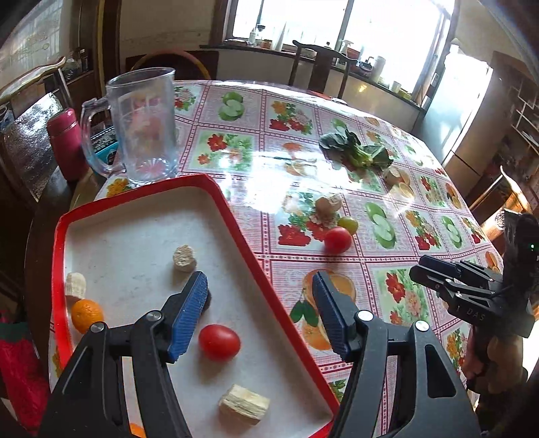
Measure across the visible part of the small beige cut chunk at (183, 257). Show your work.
Physical size ~ 2.5 cm
Edges: (179, 246), (188, 271)
Size in the image = sqrt((188 - 179)**2 + (271 - 246)**2) = 27 px
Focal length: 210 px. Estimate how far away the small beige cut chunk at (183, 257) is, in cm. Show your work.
Depth = focal length * physical size / size in the image = 210 * 2.5 / 27 = 19.4 cm
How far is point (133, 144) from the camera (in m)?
0.196
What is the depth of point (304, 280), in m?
0.209
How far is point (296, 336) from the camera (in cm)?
14.7
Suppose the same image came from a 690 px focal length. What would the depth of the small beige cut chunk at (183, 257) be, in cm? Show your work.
Depth = focal length * physical size / size in the image = 690 * 2.5 / 27 = 63.9 cm
